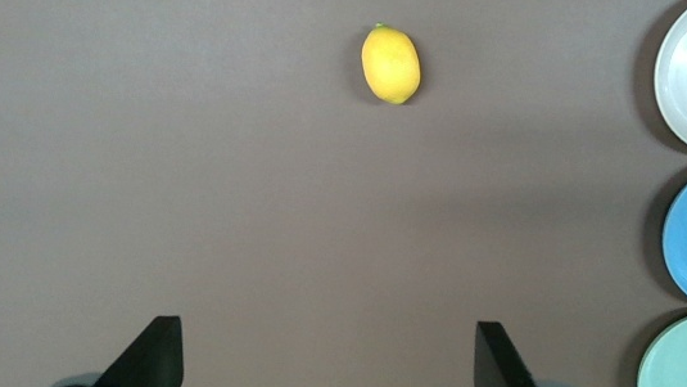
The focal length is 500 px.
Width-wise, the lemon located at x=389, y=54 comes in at 60 millimetres.
